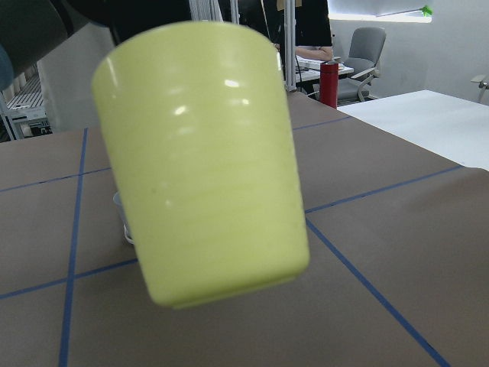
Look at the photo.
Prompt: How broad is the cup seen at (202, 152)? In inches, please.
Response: 3.1

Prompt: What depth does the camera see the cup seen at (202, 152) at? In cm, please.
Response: 13.0

